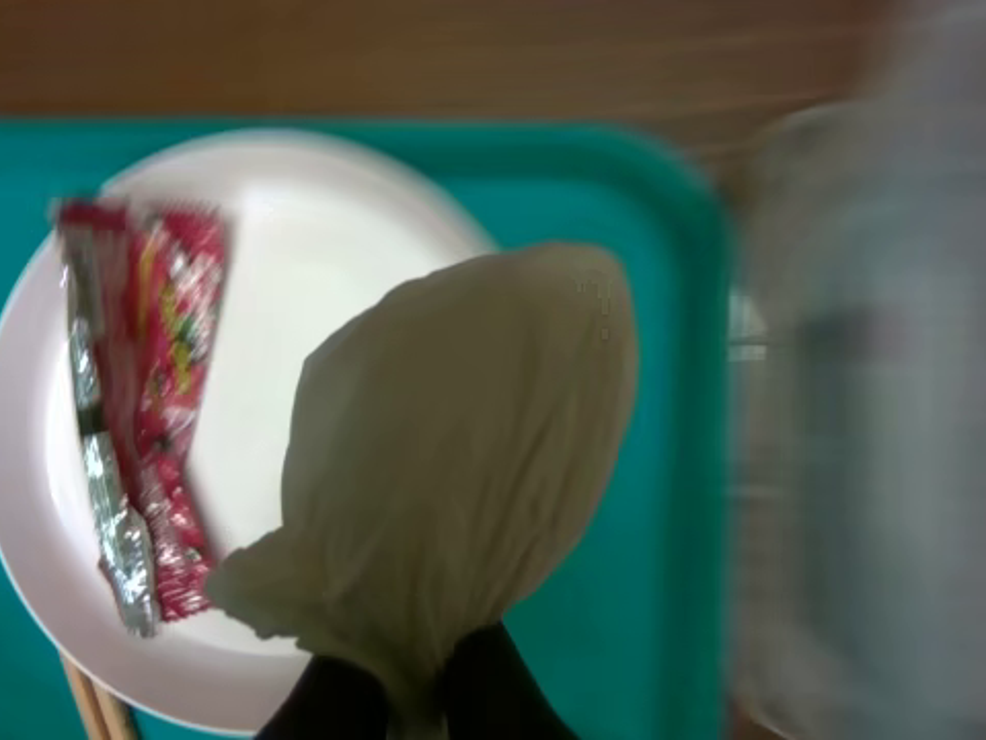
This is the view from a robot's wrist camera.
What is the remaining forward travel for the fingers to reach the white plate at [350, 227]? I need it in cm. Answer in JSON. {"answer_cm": 14.3}
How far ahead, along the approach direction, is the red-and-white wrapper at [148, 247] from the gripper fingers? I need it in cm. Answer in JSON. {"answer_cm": 13.8}
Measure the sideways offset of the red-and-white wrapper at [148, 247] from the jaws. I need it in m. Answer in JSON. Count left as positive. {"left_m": 0.086}
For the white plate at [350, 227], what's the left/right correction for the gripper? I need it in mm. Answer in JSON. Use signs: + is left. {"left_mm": 22}
